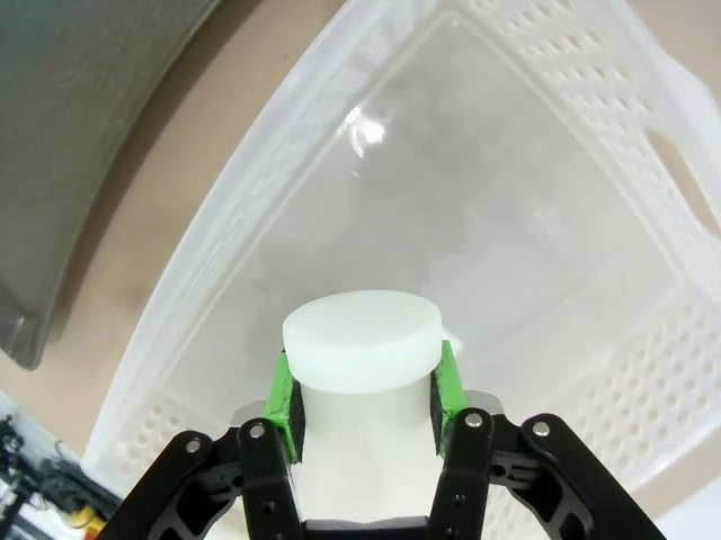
### Between the flask at (357, 338) and pixel (559, 144), how far is it (centimetres)?
11.0

### Answer this for the image: the basket at (631, 372) closer to the camera than the flask at (357, 338)?
No.

### What's the camera's distance to pixel (267, 191) (centimetres)?
16.4

### I'd like the distance from the camera to pixel (118, 149). (Unit: centimetres)
15.6

